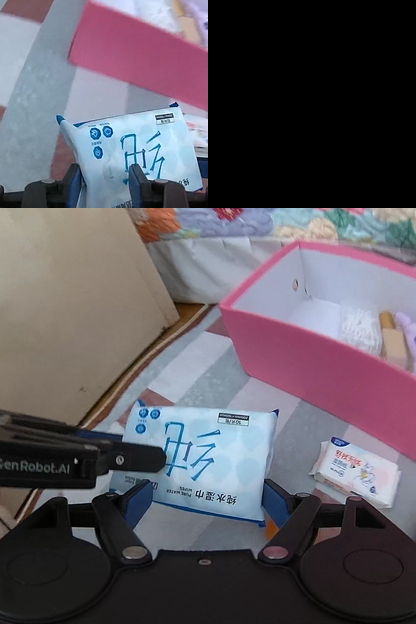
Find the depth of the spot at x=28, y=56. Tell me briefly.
It's 297 mm away.
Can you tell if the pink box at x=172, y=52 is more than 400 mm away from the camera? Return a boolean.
False
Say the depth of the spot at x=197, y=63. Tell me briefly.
It's 266 mm away.
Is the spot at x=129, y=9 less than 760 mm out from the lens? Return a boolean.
True
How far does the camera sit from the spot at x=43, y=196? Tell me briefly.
89 mm or so.
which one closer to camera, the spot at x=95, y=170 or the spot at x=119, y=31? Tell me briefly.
I'd say the spot at x=95, y=170.
